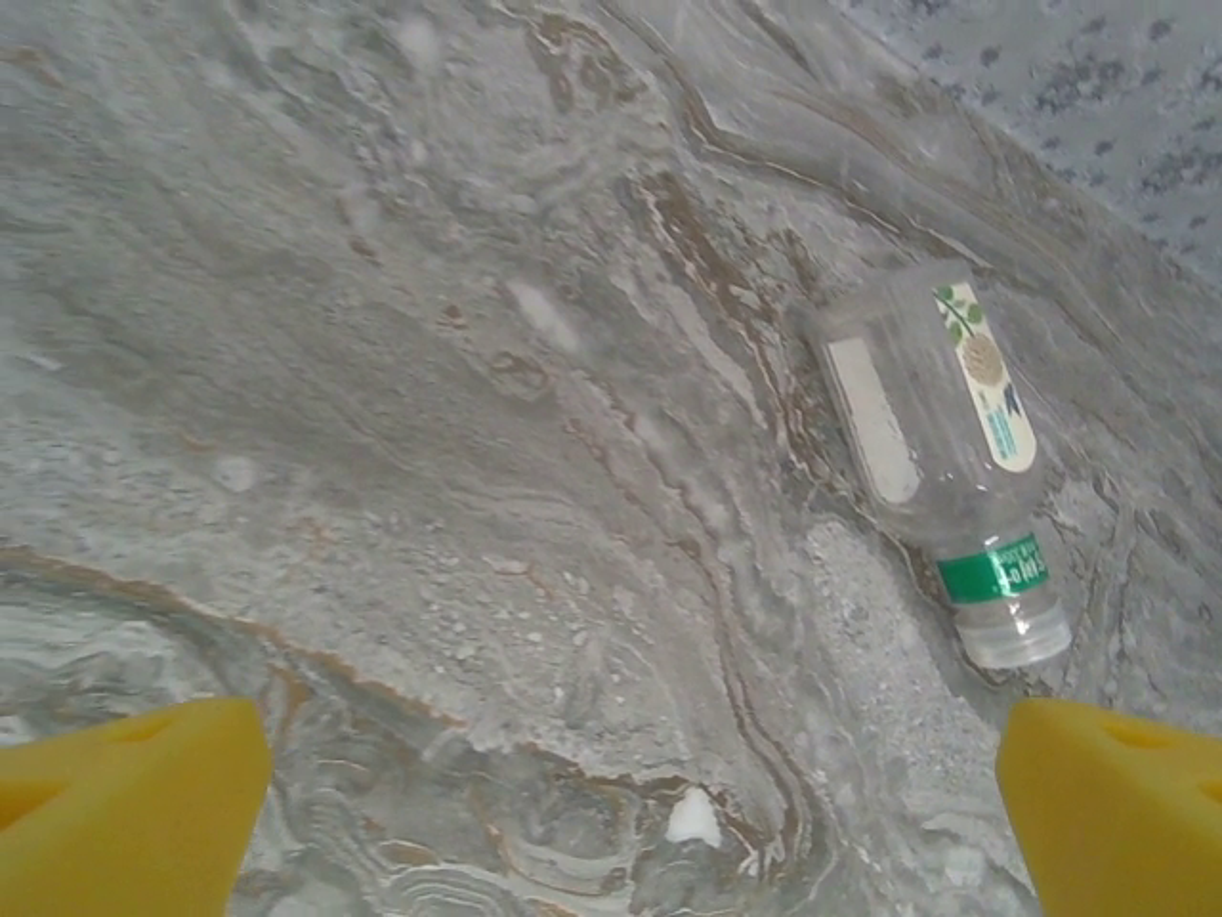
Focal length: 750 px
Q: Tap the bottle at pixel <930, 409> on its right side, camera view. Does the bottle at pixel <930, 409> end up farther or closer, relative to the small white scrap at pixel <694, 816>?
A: Closer.
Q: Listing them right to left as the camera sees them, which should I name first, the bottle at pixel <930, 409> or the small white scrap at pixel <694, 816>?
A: The bottle.
